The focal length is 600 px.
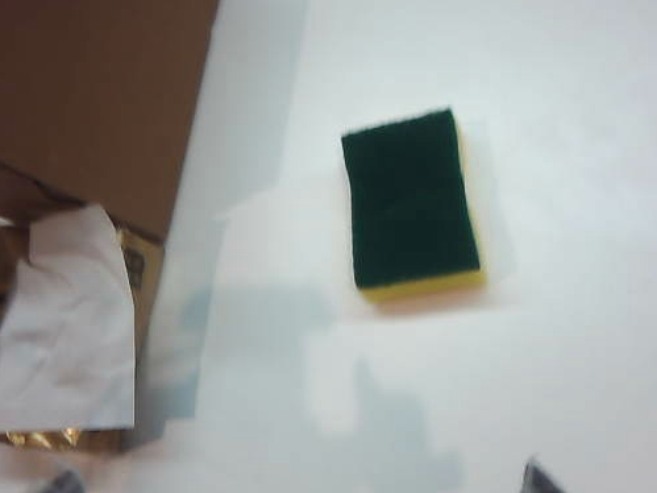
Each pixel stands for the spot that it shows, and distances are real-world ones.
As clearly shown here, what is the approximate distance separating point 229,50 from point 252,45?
0.063 feet

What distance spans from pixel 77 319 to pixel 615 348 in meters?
0.29

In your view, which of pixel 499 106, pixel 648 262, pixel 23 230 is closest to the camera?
pixel 648 262

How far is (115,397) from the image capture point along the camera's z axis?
13.73 inches

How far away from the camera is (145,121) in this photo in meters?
0.40

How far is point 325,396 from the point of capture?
13.68 inches

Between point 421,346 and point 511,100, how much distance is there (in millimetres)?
161

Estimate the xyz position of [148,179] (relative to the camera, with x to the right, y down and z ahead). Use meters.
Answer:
(-0.119, -0.044, 0.404)

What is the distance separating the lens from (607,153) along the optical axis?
33.3 cm

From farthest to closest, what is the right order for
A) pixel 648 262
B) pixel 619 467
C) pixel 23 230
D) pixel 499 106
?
pixel 23 230, pixel 499 106, pixel 648 262, pixel 619 467

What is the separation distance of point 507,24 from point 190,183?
242mm

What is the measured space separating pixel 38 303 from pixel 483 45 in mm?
317

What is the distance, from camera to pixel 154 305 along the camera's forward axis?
1.347 ft

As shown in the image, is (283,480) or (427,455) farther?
(283,480)

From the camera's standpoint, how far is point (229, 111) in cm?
44.3

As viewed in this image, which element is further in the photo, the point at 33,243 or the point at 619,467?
the point at 33,243

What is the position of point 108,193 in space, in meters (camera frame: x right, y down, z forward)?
(-0.133, -0.032, 0.371)

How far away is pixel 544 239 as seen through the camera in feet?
1.08

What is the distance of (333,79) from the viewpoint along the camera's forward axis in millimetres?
419

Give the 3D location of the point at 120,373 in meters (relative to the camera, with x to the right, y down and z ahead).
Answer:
(-0.118, 0.072, 0.351)

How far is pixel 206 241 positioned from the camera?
0.41 m

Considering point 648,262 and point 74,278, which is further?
point 74,278

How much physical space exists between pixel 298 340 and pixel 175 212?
5.40 inches
